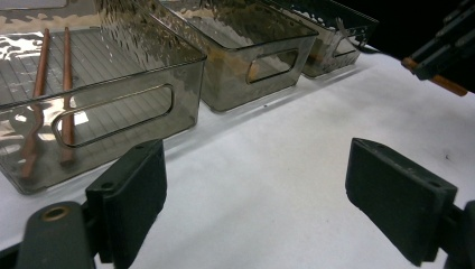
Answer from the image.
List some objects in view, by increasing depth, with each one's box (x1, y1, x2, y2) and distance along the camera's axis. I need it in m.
- transparent gray plastic bin: [0, 0, 206, 194]; 0.157 m
- transparent gray plastic bin: [139, 0, 318, 112]; 0.238 m
- transparent gray plastic bin: [270, 0, 379, 78]; 0.358 m

